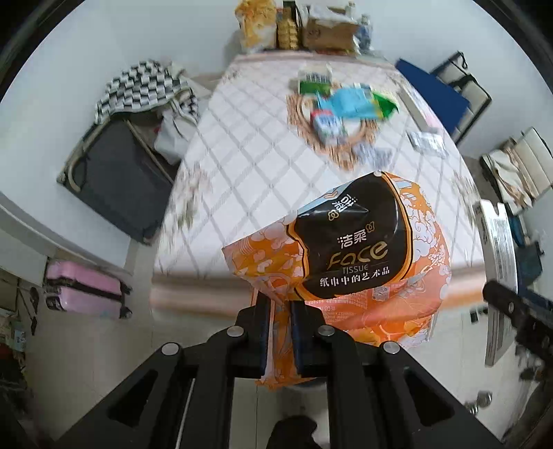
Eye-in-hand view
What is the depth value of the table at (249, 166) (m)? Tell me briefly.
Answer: Estimated at 0.386 m.
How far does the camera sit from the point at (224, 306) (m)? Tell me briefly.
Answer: Close to 0.291 m.
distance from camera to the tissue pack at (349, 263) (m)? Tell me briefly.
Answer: It's roughly 0.088 m from the lens.
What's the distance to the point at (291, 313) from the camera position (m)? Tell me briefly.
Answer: The depth is 0.093 m.
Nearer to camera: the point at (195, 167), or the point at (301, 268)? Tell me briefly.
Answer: The point at (301, 268) is closer.
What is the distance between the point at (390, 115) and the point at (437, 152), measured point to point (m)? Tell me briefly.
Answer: The distance is about 0.155 m.
